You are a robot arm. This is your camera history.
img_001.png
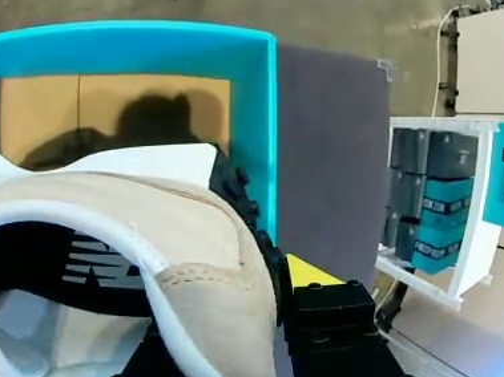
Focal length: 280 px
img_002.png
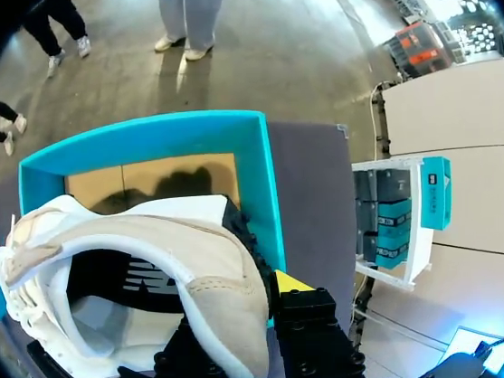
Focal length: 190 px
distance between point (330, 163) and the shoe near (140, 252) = 45.5 centimeters
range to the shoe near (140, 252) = 6.7 centimeters
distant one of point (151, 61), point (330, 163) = point (151, 61)
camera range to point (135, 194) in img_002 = 28.9 centimeters
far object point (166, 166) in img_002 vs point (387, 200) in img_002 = point (387, 200) in img_002
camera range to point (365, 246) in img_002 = 117.6 centimeters
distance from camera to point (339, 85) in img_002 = 154.7 centimeters
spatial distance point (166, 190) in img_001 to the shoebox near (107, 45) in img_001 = 22.2 centimeters
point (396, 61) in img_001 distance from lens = 144.0 centimeters
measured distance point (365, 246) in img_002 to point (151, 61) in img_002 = 203.8 centimeters
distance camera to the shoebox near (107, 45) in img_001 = 22.0 centimeters
